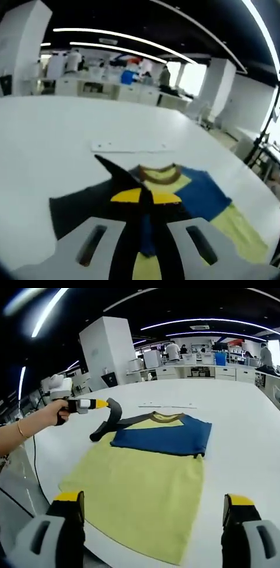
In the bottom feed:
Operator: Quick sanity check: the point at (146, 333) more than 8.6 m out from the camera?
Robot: no
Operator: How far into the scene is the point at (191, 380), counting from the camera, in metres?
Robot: 0.913
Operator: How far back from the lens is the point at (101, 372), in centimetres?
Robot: 274.0
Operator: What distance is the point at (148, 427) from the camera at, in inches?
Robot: 16.9
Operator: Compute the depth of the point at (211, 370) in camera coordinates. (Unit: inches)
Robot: 139.6
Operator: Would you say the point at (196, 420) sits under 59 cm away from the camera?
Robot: yes
